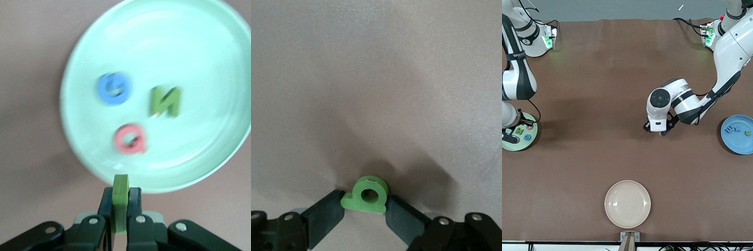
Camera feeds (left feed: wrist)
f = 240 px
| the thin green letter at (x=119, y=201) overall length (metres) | 0.034 |
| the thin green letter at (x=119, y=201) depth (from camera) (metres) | 0.136 |
